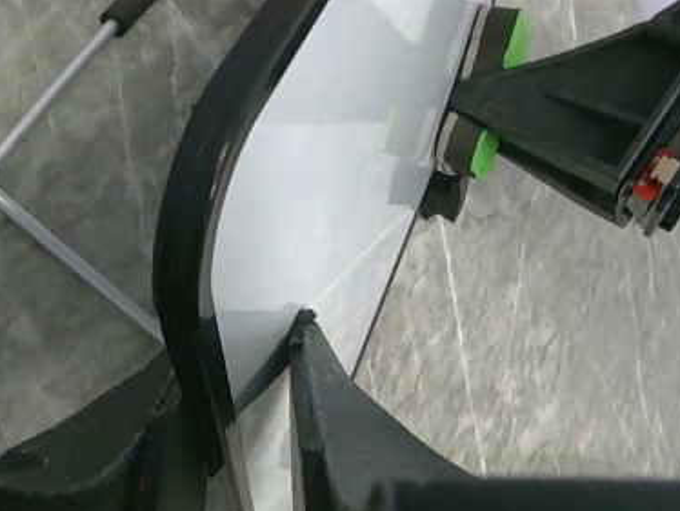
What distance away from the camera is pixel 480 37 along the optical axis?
299mm

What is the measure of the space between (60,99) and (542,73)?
18.6 cm

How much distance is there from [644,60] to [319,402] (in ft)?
0.779

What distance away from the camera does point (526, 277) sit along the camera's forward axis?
442 millimetres

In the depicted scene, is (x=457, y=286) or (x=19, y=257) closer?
(x=19, y=257)

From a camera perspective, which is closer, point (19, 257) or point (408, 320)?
point (19, 257)

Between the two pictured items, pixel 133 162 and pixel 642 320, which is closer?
pixel 133 162

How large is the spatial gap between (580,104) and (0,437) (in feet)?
0.776

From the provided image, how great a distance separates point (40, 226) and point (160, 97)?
7.2 centimetres

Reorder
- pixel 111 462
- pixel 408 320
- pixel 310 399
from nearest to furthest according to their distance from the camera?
pixel 111 462 < pixel 310 399 < pixel 408 320

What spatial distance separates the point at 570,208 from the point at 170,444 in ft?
1.498

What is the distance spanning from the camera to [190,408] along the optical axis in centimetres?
9.4

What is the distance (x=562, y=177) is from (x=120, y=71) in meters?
0.187

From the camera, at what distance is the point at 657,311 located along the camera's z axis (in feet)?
1.918

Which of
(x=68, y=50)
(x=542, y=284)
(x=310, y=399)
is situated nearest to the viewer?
(x=310, y=399)

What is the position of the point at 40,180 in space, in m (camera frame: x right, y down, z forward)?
(-0.098, -0.024, 0.224)

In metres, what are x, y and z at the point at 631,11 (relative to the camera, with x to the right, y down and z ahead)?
(0.258, -0.217, 0.649)

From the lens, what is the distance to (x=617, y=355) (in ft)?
1.705

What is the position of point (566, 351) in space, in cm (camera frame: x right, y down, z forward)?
(14.3, 6.1, 46.5)

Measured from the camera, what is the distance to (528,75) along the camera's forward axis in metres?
0.293

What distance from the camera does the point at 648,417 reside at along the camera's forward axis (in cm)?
54.3

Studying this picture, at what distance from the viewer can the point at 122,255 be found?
0.243 metres

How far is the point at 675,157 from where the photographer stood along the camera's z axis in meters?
0.262
